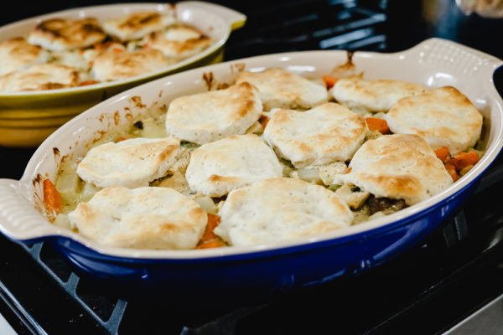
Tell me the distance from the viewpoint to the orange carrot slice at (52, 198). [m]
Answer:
About 0.528 m
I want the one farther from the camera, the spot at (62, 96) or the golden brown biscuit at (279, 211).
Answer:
The spot at (62, 96)
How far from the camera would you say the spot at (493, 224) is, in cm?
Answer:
About 56.0 cm
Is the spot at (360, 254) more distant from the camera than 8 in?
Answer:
Yes
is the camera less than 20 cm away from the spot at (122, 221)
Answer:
No
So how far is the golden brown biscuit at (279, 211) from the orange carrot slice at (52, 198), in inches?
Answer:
About 5.8 in
